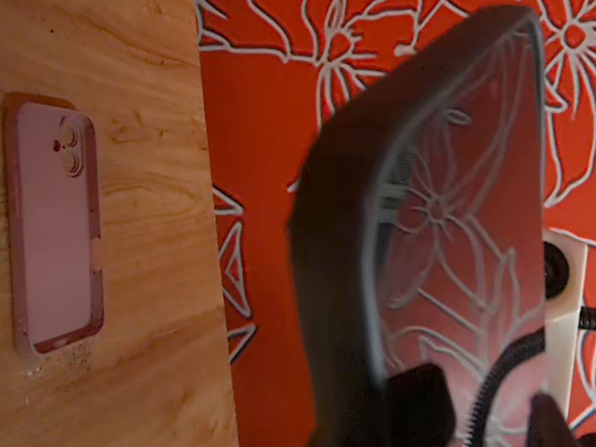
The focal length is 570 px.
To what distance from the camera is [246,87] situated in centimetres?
75.9

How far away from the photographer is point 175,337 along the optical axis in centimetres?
58.8

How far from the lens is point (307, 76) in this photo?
2.413 ft

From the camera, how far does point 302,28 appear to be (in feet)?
2.408

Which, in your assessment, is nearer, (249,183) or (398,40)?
(398,40)

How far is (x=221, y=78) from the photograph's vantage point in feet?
2.516

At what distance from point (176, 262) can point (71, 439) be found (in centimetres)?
18.0

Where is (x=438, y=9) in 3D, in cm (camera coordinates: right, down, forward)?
(17.7, -25.3, 68.2)

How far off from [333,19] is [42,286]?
45.4 cm

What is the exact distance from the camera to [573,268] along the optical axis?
21.2 cm

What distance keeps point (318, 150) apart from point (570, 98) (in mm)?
676

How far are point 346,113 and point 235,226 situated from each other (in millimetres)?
705

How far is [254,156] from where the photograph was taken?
76.0 cm

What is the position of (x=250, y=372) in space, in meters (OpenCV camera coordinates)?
(-0.047, 0.162, 0.777)

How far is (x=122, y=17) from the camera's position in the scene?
21.30 inches

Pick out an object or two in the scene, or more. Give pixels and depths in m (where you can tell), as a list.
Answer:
- glossy screen [472,185]
- pink case [56,219]: 0.440 m
